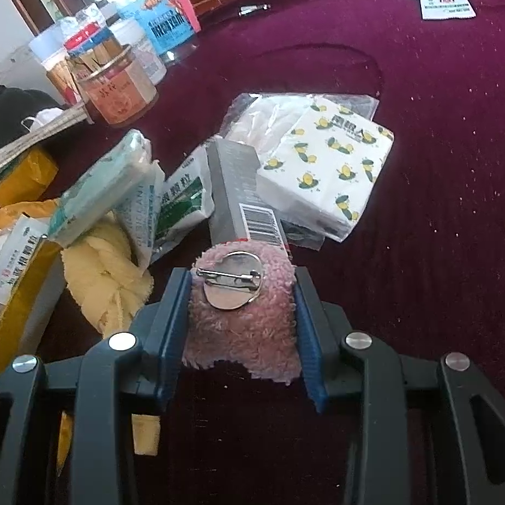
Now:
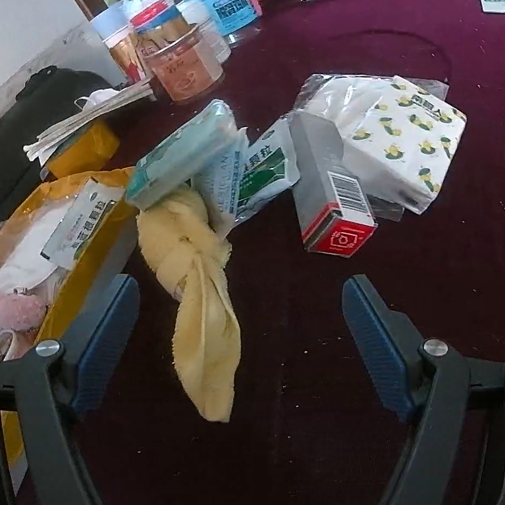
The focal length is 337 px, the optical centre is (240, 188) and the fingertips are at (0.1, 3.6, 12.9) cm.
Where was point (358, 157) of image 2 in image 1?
[270, 187]
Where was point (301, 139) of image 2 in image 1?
[216, 169]
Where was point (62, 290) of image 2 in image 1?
out of view
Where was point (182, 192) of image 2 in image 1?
[103, 226]
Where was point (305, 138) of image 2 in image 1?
[219, 168]
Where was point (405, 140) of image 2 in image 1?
[321, 167]
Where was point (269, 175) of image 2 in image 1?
[185, 206]
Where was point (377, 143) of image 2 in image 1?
[289, 172]
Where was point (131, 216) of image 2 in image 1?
[58, 251]
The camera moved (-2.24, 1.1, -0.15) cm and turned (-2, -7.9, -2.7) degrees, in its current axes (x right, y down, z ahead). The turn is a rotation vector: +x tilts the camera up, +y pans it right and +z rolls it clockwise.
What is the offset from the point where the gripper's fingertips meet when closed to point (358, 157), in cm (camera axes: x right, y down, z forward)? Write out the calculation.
Same point in image 1: (270, 187)
Lens distortion: too large to triangulate
Depth ~ 15.9 cm
Right of the camera ~ 5.8 cm
Down from the camera ~ -1.6 cm
From the fingertips = (right, down, depth) - fingertips = (5.8, -1.6, 15.9) - (0.1, 3.6, 12.9) = (5.7, -5.2, 3.0) cm
If I closed now, would that point be between the fingertips? no
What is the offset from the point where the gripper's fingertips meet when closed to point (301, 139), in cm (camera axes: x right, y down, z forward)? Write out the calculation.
Same point in image 1: (216, 169)
Lens distortion: small
Corrected for the turn = (216, 169) rotated by (2, 7.9, 2.7) degrees = (264, 157)
Parallax in x = 264 - 301 = -37 px
Pixels from centre = 264 - 240 = 24 px
Depth = (focal length * move right - pixels from centre * move ahead) / parallax = (337 * (-2.24) - 24 * (-0.15)) / (-37) = (-754.88 - (-3.6)) / (-37) = -751.28 / (-37) = 20.3 cm
Right of the camera = (x - centre x) * depth / focal length = (301 - 240) * 20.3 / 337 = 3.7 cm
Down from the camera = (y - centre y) * depth / focal length = (139 - 188) * 20.3 / 337 = -3.0 cm
From the fingertips = (right, down, depth) - fingertips = (3.7, -3.0, 20.3) - (0.1, 3.6, 12.9) = (3.6, -6.6, 7.4) cm
If I closed now, would that point be between the fingertips? no
